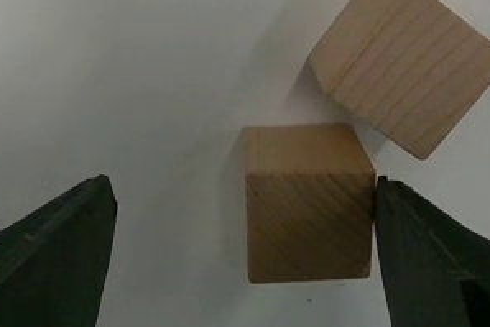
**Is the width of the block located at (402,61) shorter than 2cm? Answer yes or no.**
No

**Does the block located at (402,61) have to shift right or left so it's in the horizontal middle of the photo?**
Left

